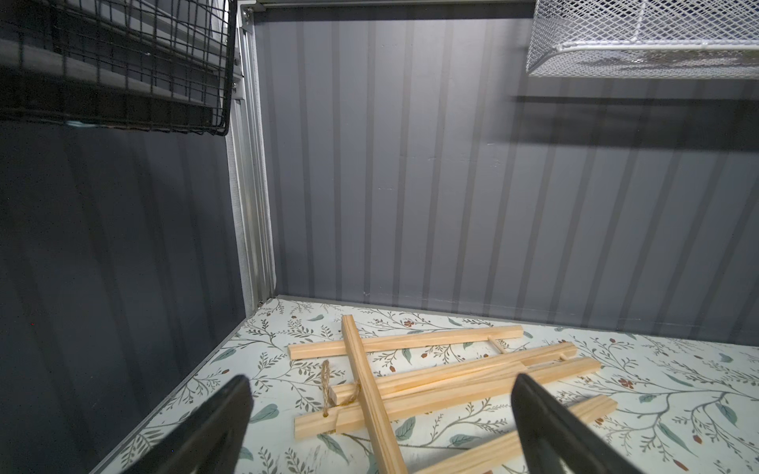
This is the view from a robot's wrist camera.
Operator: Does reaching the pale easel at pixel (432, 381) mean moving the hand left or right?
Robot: right
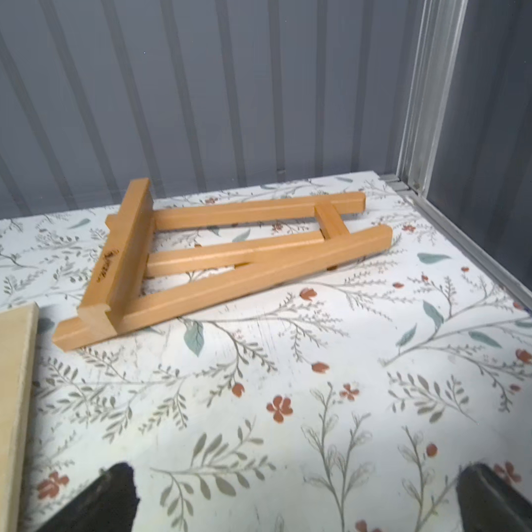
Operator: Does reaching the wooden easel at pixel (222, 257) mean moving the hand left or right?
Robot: left
